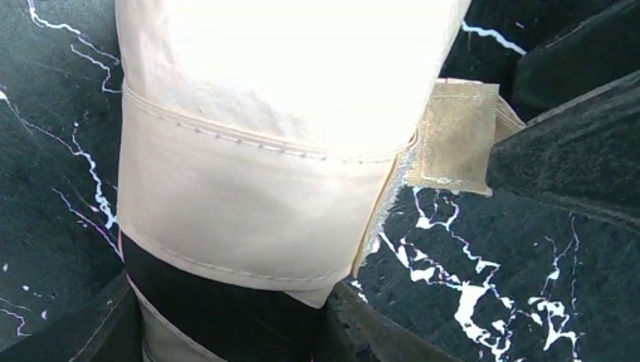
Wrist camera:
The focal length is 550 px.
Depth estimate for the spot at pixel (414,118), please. 10.5 cm.
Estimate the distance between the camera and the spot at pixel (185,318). 10.6 cm.
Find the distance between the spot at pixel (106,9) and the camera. 12.5 cm.
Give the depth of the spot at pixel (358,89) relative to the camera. 9.4 cm.
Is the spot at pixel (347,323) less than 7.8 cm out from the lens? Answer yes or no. No.
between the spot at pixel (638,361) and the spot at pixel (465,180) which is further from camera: The spot at pixel (638,361).
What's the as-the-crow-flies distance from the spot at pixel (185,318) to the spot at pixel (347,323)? 3.2 cm.
